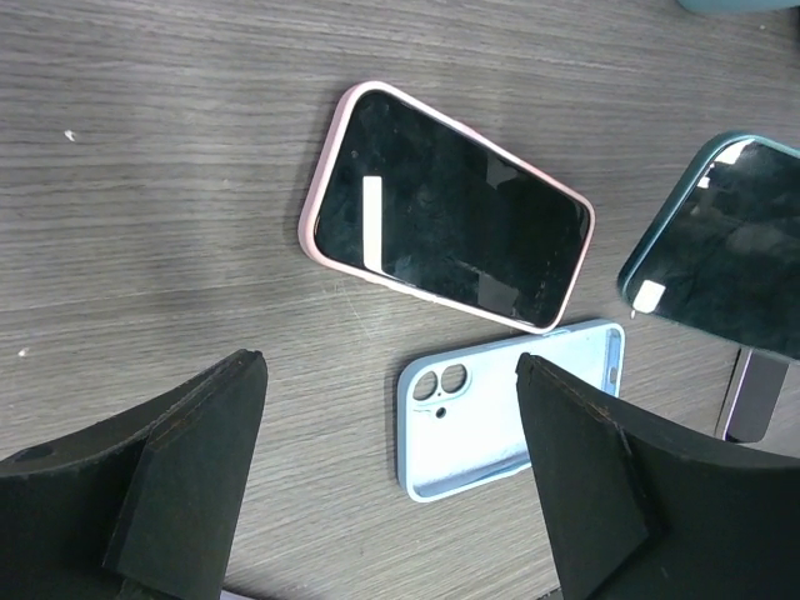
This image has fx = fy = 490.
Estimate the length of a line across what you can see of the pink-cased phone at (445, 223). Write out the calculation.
True span ≈ 7.6 cm
Edge pixels: (420, 297), (477, 133)
Apparent span = √((477 - 420)² + (297 - 133)²) = 174 px
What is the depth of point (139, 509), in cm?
7.6
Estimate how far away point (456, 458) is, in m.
0.257
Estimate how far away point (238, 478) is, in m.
0.122
